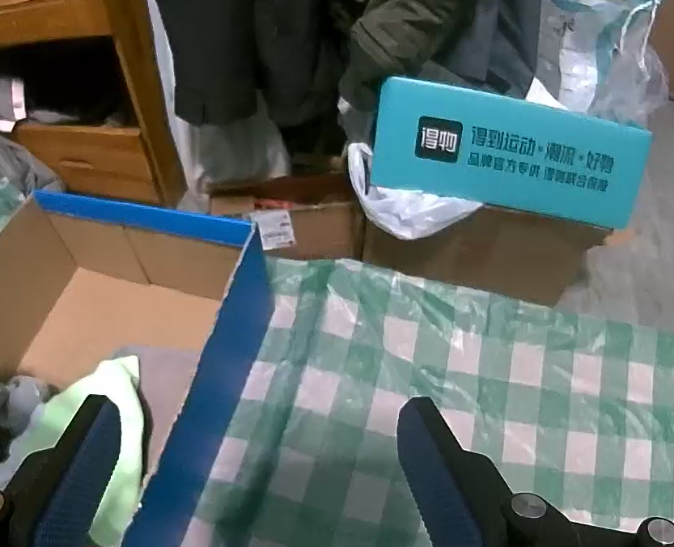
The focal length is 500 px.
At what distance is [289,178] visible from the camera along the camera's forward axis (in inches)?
34.11

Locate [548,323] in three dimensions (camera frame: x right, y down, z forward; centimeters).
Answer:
(19.0, 4.3, 41.6)

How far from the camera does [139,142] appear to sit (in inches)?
33.53

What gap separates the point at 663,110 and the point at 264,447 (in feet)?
5.42

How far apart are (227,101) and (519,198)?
1.288 feet

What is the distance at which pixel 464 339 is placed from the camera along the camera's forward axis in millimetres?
416

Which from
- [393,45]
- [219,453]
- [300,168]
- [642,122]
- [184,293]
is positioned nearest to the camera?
[219,453]

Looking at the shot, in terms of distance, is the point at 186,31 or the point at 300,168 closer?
the point at 186,31

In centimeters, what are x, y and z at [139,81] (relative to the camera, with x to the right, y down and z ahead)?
(-33.4, -33.9, 77.6)

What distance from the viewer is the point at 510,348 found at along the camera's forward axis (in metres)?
0.41

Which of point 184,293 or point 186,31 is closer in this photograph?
point 184,293

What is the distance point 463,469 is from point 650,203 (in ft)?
4.14

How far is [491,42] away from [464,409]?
16.15 inches

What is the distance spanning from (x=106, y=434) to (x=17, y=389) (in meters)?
0.31

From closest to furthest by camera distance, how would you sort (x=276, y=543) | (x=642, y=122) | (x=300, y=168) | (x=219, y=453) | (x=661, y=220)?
(x=276, y=543), (x=219, y=453), (x=642, y=122), (x=300, y=168), (x=661, y=220)

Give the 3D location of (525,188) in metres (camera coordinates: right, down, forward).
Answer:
(0.231, -0.101, 0.570)

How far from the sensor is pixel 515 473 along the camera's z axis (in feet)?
1.17

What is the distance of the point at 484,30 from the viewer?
20.35 inches

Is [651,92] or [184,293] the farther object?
[651,92]

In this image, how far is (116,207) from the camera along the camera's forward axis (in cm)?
36.9

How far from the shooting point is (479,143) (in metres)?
0.55

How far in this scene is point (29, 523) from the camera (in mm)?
65

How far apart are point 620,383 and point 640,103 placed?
0.36 meters
